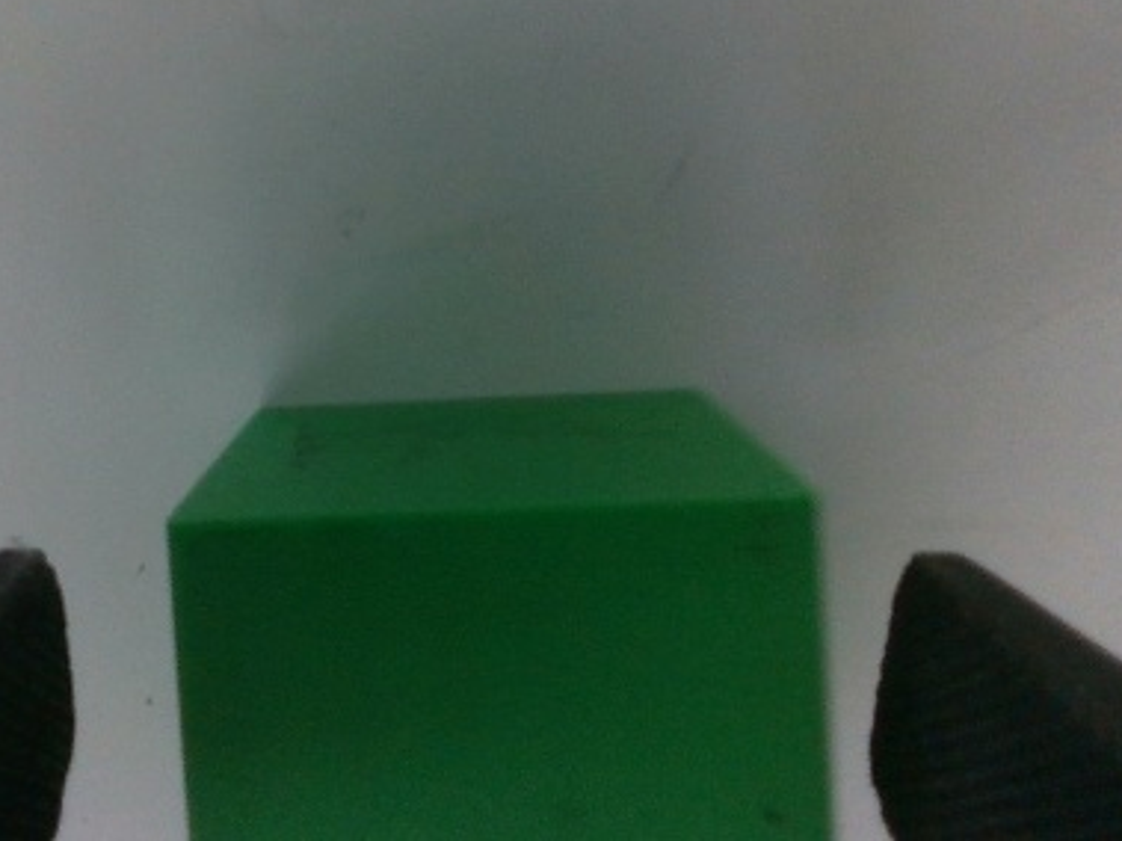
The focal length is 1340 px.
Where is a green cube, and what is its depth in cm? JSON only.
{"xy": [498, 644], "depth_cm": 10.4}
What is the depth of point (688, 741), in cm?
10.6
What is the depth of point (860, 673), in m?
0.156
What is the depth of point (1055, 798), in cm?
9.0
